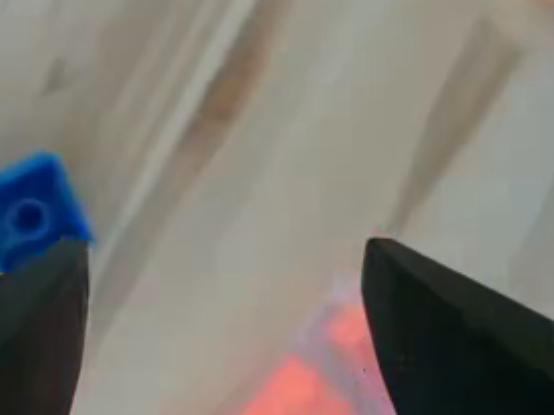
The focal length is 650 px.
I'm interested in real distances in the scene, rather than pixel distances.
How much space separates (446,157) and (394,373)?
214 millimetres

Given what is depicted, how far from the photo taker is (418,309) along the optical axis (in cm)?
9.2

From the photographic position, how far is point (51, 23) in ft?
0.690

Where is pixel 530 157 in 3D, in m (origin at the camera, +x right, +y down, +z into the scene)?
(0.117, -0.024, 0.324)

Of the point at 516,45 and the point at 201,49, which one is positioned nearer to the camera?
the point at 201,49

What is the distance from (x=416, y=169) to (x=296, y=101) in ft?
0.220

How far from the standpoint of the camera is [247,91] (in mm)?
250

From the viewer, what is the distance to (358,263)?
0.948 ft

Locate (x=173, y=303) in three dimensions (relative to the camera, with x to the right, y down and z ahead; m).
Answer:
(-0.040, 0.037, 0.251)

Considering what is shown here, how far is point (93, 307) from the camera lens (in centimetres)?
23.6

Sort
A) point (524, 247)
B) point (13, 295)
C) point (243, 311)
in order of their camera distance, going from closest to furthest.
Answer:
1. point (13, 295)
2. point (243, 311)
3. point (524, 247)

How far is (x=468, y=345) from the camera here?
81 mm

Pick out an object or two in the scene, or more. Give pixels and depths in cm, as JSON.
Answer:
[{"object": "small blue block", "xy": [23, 215], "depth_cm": 20.4}]

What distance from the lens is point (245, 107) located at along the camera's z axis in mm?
251

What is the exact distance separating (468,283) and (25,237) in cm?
15.2

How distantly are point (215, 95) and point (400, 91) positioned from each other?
0.277 feet

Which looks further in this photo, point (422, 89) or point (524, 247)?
point (524, 247)

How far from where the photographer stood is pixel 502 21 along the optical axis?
0.302m
